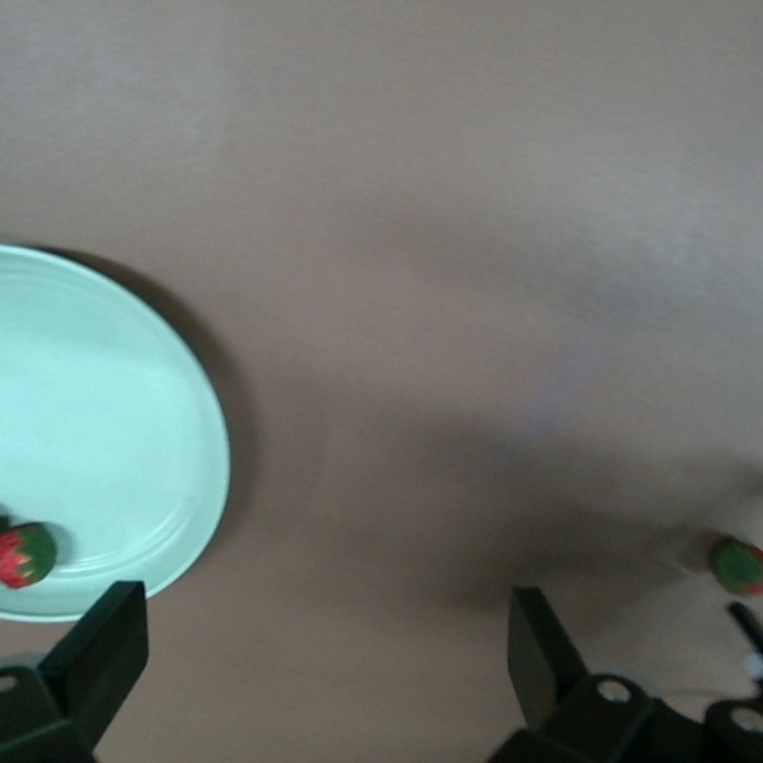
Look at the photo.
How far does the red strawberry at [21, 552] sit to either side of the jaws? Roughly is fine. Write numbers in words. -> Left: one hundred sixty-six millimetres
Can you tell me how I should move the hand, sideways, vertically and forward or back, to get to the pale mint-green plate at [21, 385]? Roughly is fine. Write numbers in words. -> Left: one hundred sixty-one millimetres, up: fifty-one millimetres, forward: one hundred forty-three millimetres
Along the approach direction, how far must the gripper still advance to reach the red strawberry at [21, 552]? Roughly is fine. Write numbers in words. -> One hundred forty-four millimetres
